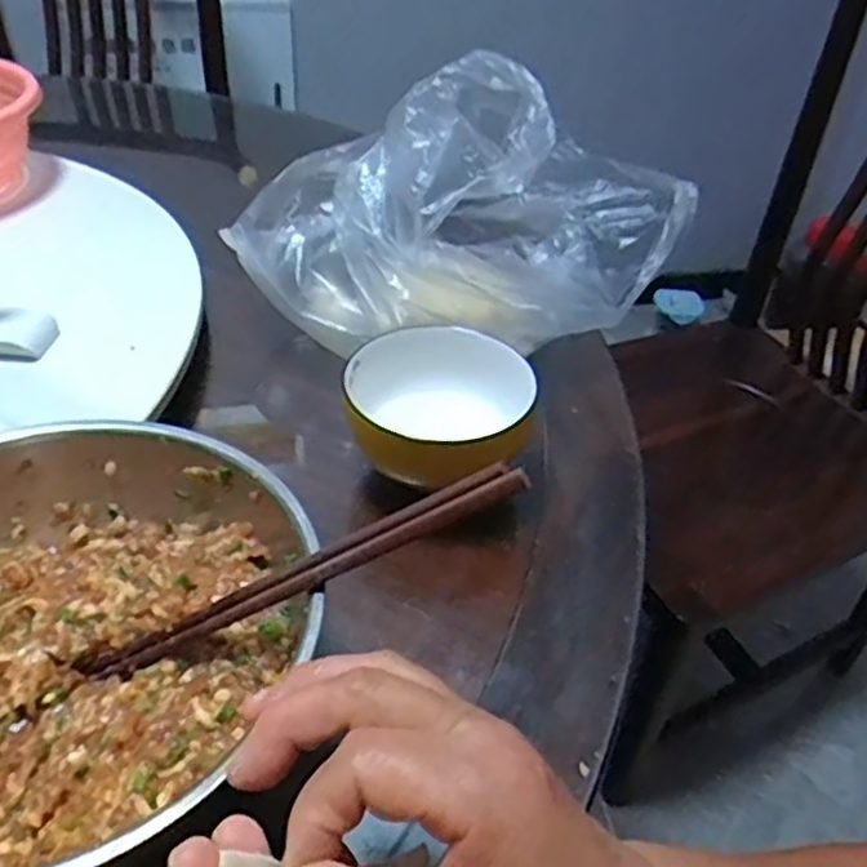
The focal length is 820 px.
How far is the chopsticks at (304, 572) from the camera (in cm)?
34.2
